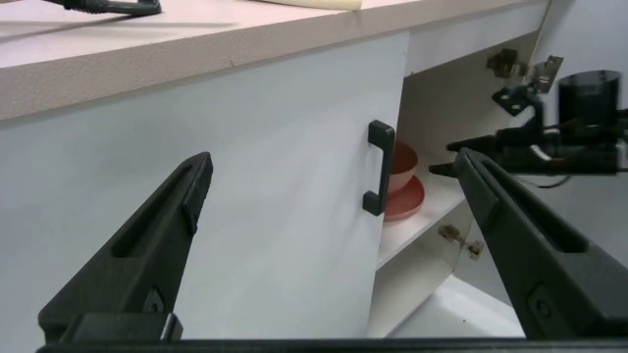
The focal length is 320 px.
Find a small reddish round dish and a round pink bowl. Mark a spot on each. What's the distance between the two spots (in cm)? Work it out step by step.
Small reddish round dish: pixel (404, 202), depth ≈ 59.1 cm
Round pink bowl: pixel (404, 157), depth ≈ 63.4 cm
Offset across the image ≈ 8.7 cm
Depth offset = 63.4 - 59.1 = 4.3 cm
Total distance = √(offset across the image² + depth offset²) = √(8.7² + 4.3²) = 9.7 cm
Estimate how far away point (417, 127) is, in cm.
74.9
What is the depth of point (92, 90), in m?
0.133
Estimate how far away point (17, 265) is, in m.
0.147
